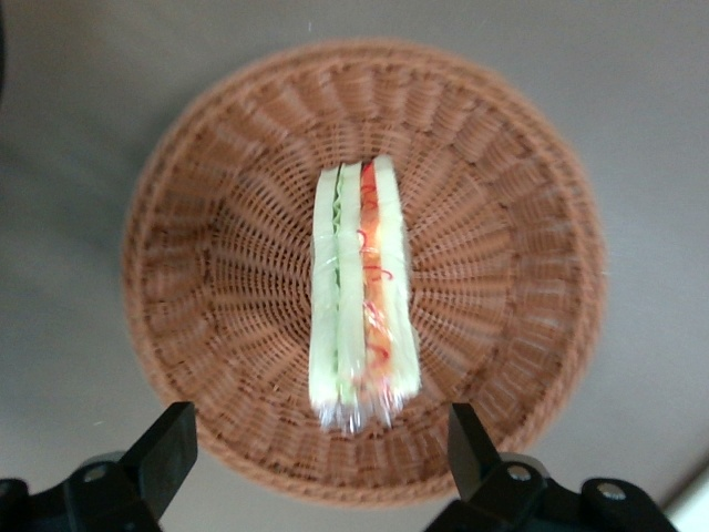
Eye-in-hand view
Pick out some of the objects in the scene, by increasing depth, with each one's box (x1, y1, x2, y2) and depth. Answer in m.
1. wrapped sandwich: [309, 156, 420, 432], 0.194 m
2. brown wicker basket: [123, 40, 605, 507], 0.293 m

